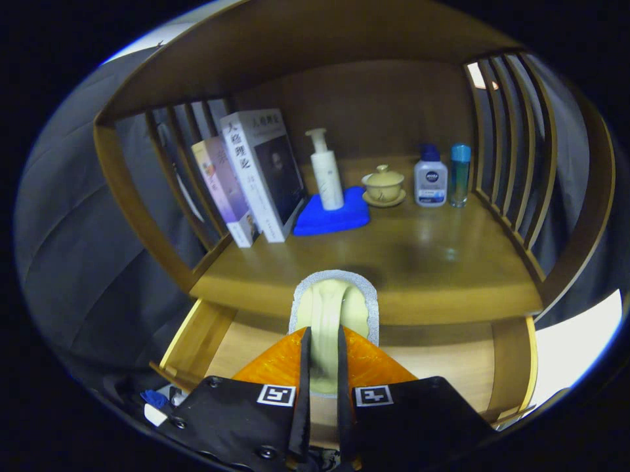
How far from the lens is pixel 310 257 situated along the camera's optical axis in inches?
13.11

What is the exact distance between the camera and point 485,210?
0.32 m

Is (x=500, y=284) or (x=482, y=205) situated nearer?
(x=500, y=284)

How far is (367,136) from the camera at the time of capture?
0.40m

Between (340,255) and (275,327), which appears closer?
(340,255)

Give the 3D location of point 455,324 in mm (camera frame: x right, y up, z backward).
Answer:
(152, -110, -179)

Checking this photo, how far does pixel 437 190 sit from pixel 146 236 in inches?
19.71

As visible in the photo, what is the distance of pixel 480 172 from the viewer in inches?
13.28

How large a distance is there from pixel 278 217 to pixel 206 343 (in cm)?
30.0

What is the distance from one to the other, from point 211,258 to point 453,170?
49.5 centimetres

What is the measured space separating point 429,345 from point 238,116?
48.3 centimetres

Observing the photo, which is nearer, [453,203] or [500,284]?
[500,284]

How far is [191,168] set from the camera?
0.34 metres

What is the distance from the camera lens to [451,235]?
11.51 inches

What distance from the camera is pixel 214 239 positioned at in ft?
1.32

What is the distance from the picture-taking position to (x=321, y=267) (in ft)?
1.01

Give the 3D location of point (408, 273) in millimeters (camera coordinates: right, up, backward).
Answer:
(121, -55, -257)

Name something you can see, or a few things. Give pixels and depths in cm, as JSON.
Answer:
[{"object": "pump bottle", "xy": [326, 172], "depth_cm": 37.2}, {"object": "pulled-open drawer", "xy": [462, 363], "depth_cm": 20.0}, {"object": "table", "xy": [429, 262], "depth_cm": 26.1}, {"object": "blue cloth", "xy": [324, 219], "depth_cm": 37.9}, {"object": "lidded cup", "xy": [383, 184], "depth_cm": 36.5}]
